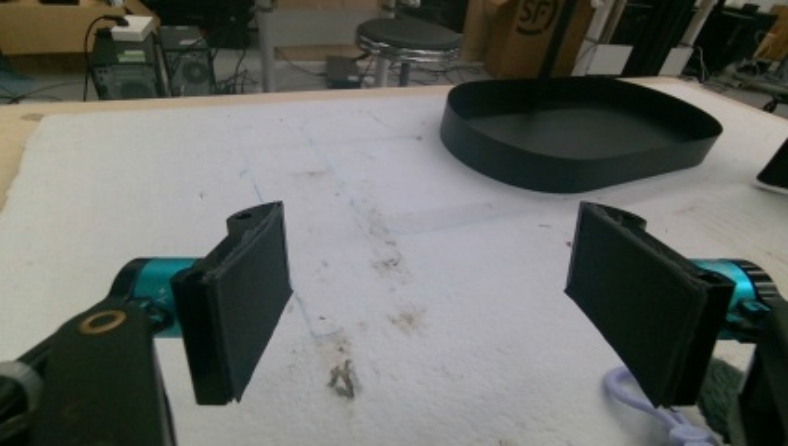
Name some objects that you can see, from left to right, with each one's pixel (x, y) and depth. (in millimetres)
- computer tower: [119, 69]; 1166 mm
- white power adapter: [138, 28]; 1324 mm
- computer tower: [186, 56]; 1395 mm
- black round stool: [406, 41]; 1093 mm
- cardboard box: [523, 30]; 2430 mm
- black oval tray: [554, 134]; 393 mm
- computer tower: [729, 36]; 3223 mm

